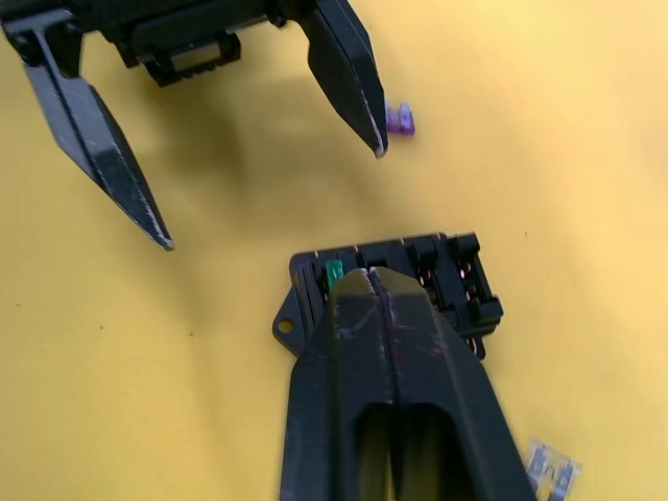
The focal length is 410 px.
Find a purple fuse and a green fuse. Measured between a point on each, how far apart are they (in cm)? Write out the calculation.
Purple fuse: pixel (400, 120), depth ≈ 18.1 cm
Green fuse: pixel (335, 266), depth ≈ 13.8 cm
Offset across the image ≈ 6.9 cm
Depth offset = 18.1 − 13.8 = 4.3 cm
Total distance = √(offset across the image² + depth offset²) = √(6.9² + 4.3²) = 8.1 cm
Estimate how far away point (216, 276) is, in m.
0.149
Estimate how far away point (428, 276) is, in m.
0.141
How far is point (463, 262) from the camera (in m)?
0.143
